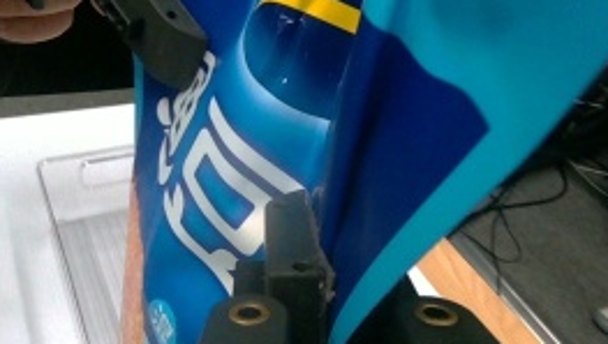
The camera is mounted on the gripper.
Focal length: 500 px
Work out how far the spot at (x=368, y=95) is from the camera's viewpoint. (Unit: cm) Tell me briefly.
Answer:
Close to 7.3 centimetres.
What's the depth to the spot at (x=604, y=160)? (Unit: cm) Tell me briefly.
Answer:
The spot at (x=604, y=160) sits about 201.7 centimetres away.
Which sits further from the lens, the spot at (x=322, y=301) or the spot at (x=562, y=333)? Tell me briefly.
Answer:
The spot at (x=562, y=333), it's more distant.
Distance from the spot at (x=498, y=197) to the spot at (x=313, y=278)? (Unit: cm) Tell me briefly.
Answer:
My estimate is 177.4 centimetres.
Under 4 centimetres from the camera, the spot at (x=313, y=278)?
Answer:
no
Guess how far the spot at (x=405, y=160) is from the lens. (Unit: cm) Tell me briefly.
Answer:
It's roughly 6.6 centimetres from the lens.
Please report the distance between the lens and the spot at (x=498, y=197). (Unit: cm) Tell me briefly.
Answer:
It's 172.9 centimetres away.
